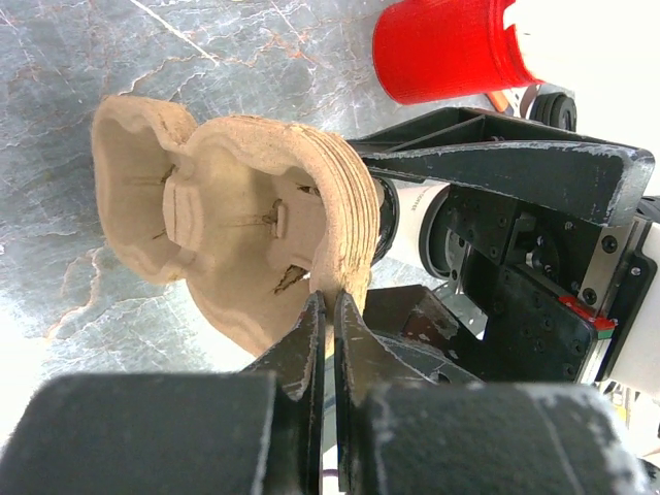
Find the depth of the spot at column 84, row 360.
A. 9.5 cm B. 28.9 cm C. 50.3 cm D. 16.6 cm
B
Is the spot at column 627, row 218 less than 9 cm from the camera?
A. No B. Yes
A
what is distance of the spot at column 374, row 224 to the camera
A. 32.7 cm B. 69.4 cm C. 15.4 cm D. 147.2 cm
C
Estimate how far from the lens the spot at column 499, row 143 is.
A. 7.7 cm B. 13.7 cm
B
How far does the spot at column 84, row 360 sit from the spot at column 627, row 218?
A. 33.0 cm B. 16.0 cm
A
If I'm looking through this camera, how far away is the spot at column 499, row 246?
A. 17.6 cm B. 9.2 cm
A
